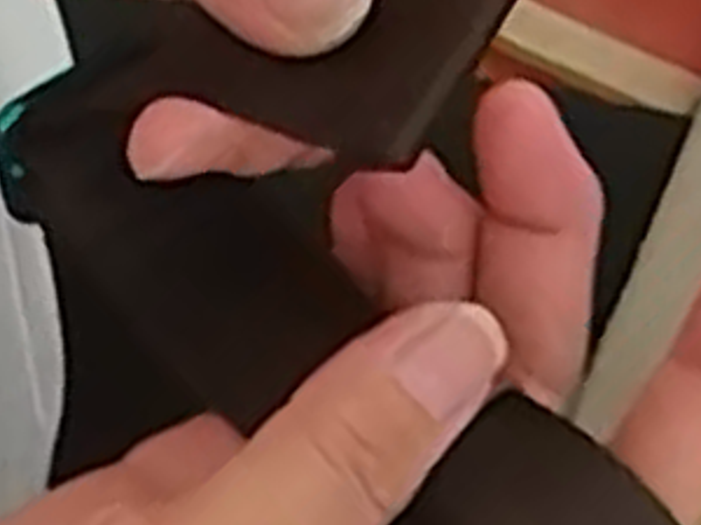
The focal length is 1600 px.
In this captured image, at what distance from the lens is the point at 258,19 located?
0.257 metres

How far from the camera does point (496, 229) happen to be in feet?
0.893

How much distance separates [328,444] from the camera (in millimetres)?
238

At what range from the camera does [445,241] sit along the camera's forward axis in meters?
0.275

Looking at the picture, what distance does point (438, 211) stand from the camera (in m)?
0.271

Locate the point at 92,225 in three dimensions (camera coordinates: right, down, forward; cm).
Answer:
(-5.0, -0.7, 30.8)

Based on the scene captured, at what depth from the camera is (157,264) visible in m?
0.308

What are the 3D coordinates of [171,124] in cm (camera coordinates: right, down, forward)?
(-2.8, -2.2, 25.2)

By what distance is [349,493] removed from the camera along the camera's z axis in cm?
23.6

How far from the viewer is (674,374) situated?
0.855ft

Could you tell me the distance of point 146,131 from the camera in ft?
0.829

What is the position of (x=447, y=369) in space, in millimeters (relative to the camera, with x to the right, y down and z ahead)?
(15, 17, 250)
